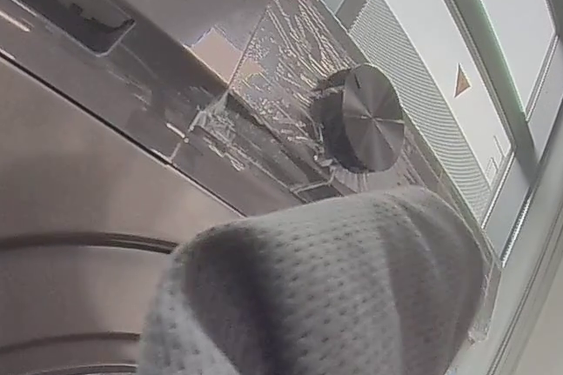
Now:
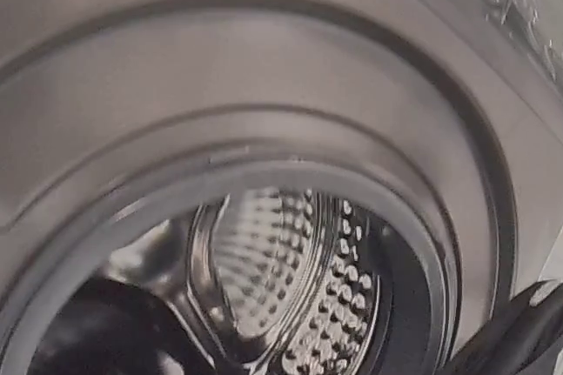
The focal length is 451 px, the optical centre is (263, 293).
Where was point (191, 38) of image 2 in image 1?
[14, 275]
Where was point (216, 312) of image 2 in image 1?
out of view
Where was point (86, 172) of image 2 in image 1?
out of view
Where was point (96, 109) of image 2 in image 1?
out of view
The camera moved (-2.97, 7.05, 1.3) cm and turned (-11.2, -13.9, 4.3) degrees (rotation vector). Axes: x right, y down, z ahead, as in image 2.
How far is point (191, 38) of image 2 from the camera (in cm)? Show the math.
In image 1: (14, 275)
Lens distortion: too large to triangulate
Depth by eye ≈ 17.3 cm
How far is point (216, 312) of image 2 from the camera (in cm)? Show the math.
In image 1: out of view, so can't triangulate
Depth by eye ≈ 58.5 cm
